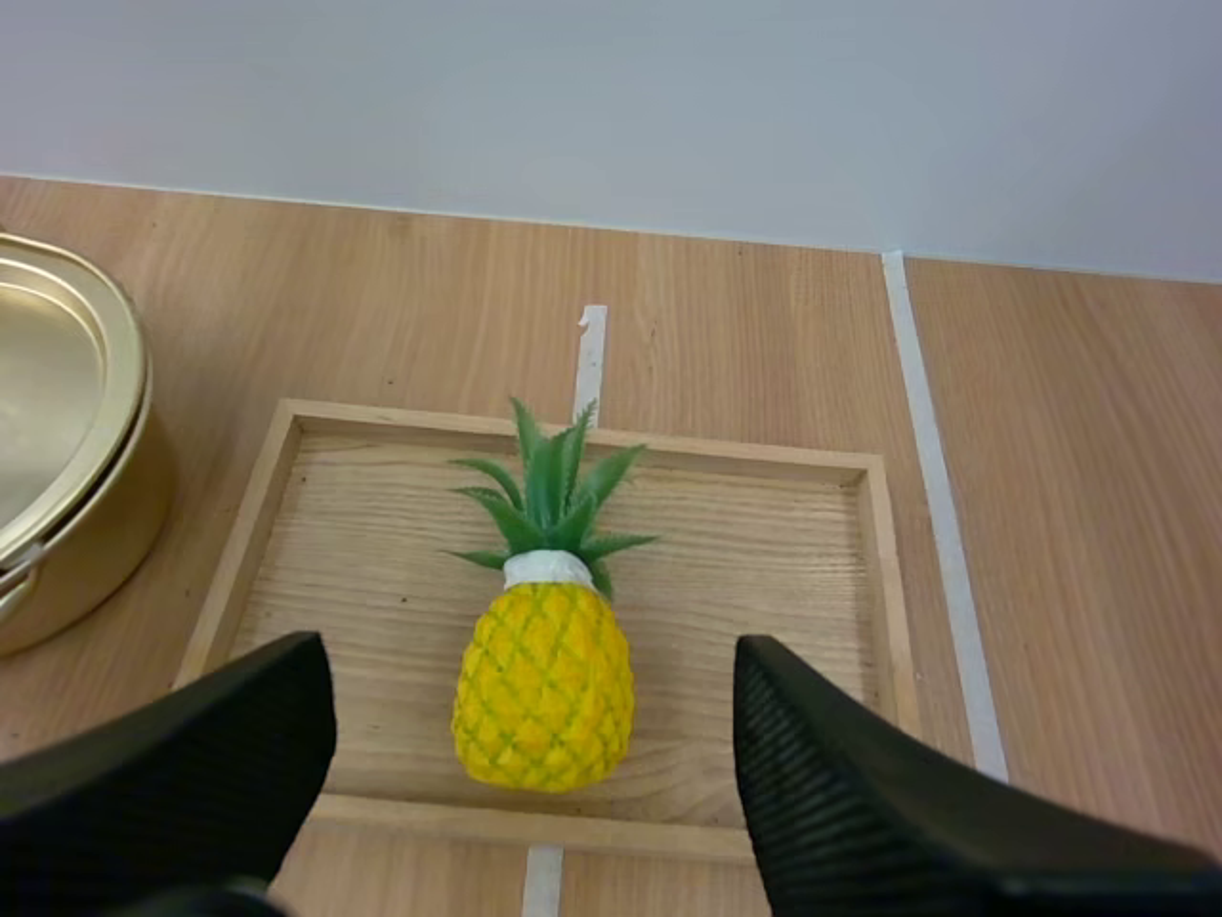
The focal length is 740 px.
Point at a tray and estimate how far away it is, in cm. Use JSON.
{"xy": [778, 535], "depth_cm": 31.1}
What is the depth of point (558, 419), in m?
0.34
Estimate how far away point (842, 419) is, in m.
0.36
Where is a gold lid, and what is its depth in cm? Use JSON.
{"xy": [69, 333], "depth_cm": 26.9}
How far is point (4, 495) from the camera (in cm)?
23.2
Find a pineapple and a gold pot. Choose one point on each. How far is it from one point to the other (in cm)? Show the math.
Pineapple: at (545, 702), depth ≈ 21.5 cm
Gold pot: at (83, 440), depth ≈ 24.1 cm
Offset in the image plane ≈ 17.3 cm
Depth offset = 24.1 - 21.5 = 2.6 cm
Distance = √(offset in the image plane² + depth offset²) = √(17.3² + 2.6²) = 17.5 cm
